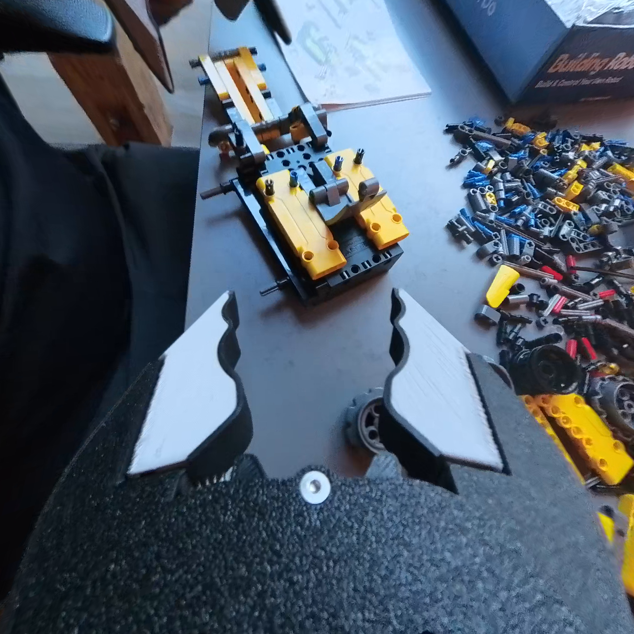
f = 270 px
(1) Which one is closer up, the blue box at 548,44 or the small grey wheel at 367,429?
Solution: the small grey wheel
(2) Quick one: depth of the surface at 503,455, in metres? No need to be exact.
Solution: approx. 0.06 m
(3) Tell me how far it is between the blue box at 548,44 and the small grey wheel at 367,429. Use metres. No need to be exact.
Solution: approx. 0.33 m
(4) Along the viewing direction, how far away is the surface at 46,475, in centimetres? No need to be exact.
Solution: approx. 20 cm
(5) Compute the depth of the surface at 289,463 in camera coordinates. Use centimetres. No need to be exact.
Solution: approx. 15 cm
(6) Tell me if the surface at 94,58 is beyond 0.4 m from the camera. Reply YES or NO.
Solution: YES
